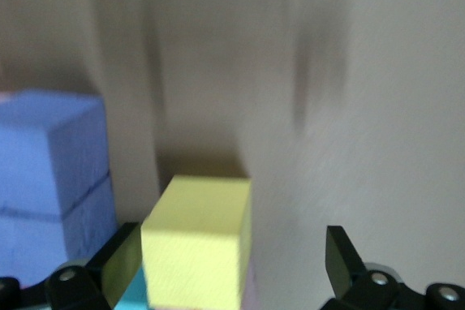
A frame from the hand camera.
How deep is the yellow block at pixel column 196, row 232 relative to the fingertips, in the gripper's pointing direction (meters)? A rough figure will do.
~0.01 meters
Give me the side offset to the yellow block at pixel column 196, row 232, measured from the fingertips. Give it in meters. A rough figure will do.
Left: 0.02 meters
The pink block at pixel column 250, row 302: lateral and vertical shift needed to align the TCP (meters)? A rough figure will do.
Right: 0.01 meters, then down: 0.11 meters
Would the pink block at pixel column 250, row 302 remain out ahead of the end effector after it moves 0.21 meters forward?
No
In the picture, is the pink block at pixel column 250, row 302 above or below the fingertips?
Below
